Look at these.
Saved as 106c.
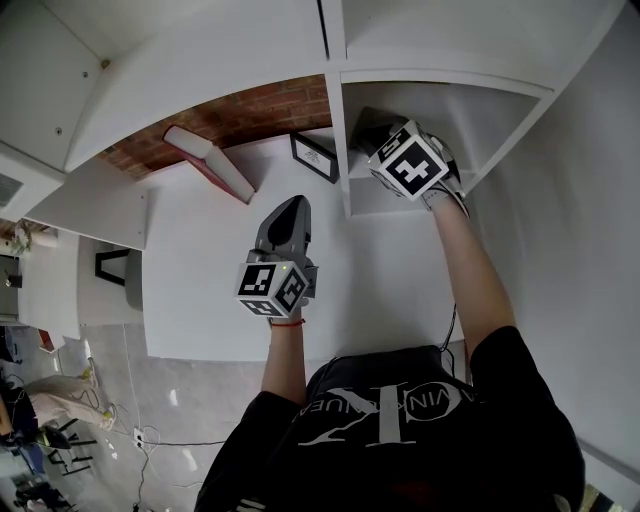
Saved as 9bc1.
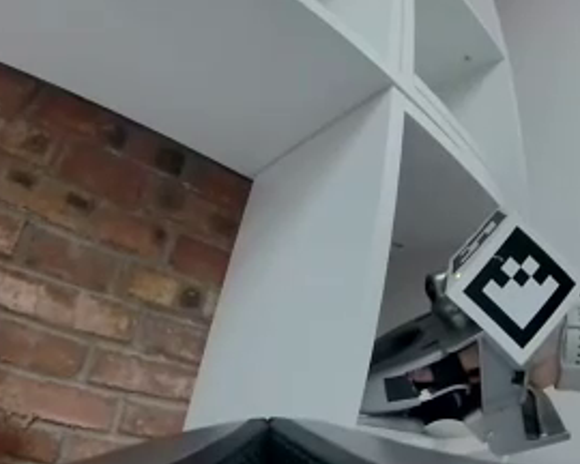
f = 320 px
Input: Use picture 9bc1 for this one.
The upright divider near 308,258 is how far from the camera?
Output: The depth is 9.6 in.
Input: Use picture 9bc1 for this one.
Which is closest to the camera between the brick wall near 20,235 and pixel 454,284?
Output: Looks like pixel 454,284.
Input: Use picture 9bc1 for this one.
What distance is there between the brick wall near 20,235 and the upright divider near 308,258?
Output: It's about 13.3 in.
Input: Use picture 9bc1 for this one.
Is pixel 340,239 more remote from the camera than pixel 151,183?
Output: no
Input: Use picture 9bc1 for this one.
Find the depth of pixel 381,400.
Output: Pixel 381,400 sits about 7.9 in away.
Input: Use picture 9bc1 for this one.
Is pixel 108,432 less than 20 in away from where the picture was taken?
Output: yes
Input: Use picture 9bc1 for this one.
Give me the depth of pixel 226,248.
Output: Estimated at 18.4 in.
